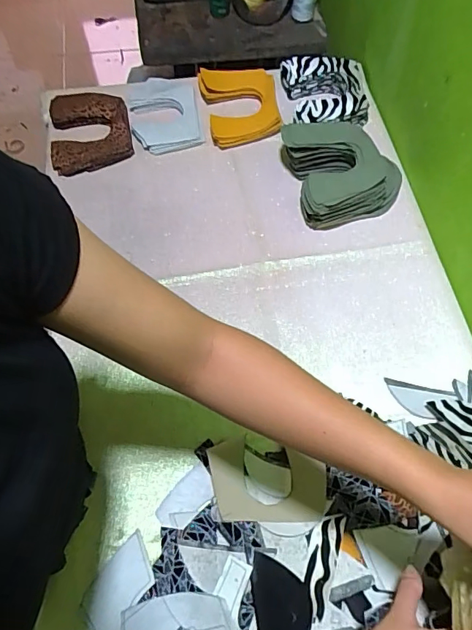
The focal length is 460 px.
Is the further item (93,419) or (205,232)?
(205,232)

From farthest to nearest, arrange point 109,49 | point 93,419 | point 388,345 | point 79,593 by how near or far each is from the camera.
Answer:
1. point 109,49
2. point 388,345
3. point 93,419
4. point 79,593

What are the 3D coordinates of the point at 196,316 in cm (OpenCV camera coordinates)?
(-3.2, 0.1, 36.1)

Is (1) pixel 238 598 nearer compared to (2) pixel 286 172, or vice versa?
(1) pixel 238 598

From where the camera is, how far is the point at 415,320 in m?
0.670

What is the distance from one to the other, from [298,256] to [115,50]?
1.960 metres

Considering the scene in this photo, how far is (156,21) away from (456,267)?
2.649ft

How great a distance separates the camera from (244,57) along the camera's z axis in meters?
0.940

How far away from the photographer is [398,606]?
1.280 feet

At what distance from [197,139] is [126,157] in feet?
0.425

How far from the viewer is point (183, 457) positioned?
57.5 centimetres

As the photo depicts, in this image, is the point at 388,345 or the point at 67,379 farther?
the point at 388,345

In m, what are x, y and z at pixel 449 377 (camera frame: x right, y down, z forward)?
(0.292, 0.085, 0.623)

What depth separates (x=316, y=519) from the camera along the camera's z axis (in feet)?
1.710

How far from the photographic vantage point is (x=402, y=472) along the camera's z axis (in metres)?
0.314

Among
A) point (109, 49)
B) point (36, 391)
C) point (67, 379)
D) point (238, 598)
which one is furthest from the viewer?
point (109, 49)

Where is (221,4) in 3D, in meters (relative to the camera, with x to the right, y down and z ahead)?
(-0.032, -0.658, 0.966)

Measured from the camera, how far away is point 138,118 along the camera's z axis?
0.838 metres

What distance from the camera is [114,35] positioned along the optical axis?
2.174m

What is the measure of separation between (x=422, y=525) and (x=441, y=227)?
443 millimetres

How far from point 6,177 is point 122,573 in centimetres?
45.4

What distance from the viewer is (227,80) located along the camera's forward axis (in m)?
0.836

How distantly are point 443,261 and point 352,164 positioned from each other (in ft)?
0.699
